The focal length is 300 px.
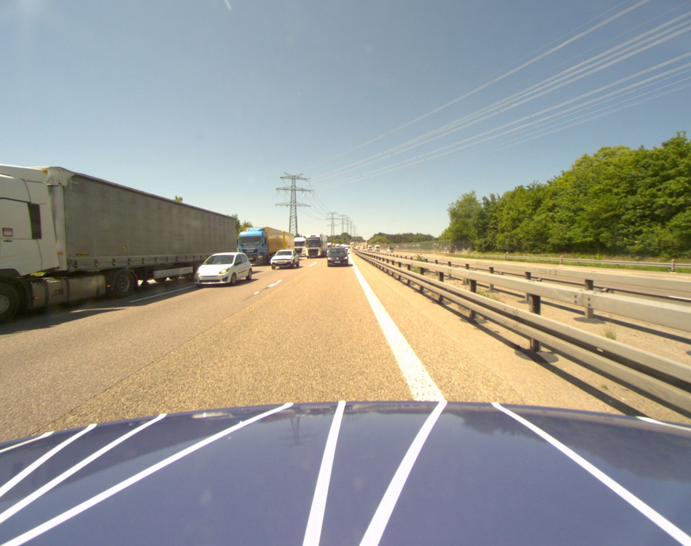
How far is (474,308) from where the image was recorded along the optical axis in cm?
523

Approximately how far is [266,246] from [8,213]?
2289cm

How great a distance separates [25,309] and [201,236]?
9282 mm

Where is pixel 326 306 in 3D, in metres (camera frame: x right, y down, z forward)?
(-0.56, 0.95, 8.69)

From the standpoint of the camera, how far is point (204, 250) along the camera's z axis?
16448 mm

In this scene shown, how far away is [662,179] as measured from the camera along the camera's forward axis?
29.2m

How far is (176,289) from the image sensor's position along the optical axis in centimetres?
1337

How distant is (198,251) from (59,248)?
301 inches

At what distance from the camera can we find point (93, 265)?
9.13 m

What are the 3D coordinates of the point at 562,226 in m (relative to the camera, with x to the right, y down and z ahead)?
(29.53, -6.48, 40.59)

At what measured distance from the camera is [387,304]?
28.9 ft

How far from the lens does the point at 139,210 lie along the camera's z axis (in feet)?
36.6

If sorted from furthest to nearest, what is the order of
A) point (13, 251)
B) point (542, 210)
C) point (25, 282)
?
point (542, 210) → point (25, 282) → point (13, 251)

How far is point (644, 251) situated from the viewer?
3112 centimetres

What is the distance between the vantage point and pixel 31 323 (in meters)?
7.61

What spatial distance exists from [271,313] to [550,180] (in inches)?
2141

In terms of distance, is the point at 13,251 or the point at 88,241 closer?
the point at 13,251

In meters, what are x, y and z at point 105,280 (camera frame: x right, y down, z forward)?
(-8.03, 0.21, 9.92)

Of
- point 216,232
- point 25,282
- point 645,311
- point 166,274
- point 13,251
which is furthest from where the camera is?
point 216,232

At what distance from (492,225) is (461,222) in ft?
37.1

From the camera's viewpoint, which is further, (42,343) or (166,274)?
(166,274)

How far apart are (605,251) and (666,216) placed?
646cm

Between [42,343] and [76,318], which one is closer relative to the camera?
[42,343]
